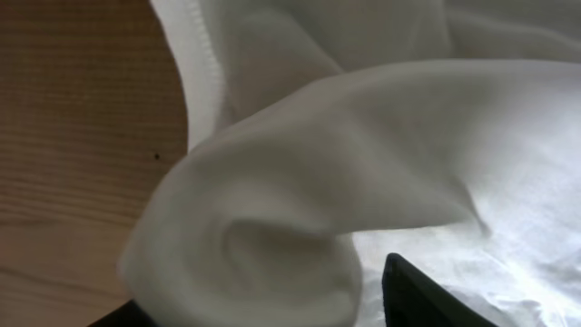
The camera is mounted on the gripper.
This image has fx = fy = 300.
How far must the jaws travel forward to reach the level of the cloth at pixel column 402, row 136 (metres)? about 0.04 metres
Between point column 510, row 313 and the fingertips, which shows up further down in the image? point column 510, row 313
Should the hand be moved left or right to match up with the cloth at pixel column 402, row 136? right
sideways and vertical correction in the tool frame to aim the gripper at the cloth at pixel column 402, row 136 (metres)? 0.05 metres to the right, 0.03 metres up
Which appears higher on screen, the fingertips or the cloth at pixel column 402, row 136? the cloth at pixel column 402, row 136
